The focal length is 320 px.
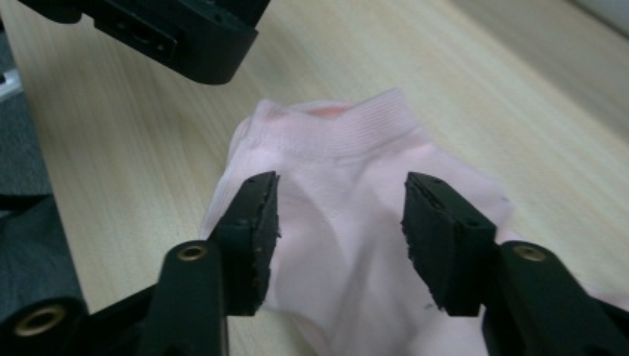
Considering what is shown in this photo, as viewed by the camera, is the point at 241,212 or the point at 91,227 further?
the point at 91,227

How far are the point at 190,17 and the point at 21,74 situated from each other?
0.530 ft

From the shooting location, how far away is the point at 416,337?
0.112m

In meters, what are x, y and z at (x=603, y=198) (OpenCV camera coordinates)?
(0.112, 0.007, 0.123)

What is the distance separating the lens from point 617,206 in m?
0.122

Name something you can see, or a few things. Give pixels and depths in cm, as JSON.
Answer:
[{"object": "sock", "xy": [349, 245], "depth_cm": 12.7}]

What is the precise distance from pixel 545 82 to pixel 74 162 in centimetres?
22.3

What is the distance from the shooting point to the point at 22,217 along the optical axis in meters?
0.217

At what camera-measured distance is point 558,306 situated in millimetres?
51

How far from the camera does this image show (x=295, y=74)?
0.524ft

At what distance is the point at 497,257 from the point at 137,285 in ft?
0.428

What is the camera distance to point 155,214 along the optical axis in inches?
5.55

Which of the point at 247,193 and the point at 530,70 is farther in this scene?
the point at 530,70

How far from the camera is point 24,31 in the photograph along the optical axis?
19.2 cm

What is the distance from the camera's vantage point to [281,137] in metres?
0.143

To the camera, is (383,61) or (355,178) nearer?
(355,178)

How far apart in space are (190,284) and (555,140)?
0.149m

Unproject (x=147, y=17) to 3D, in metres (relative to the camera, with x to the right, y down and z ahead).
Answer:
(-0.045, -0.044, 0.087)
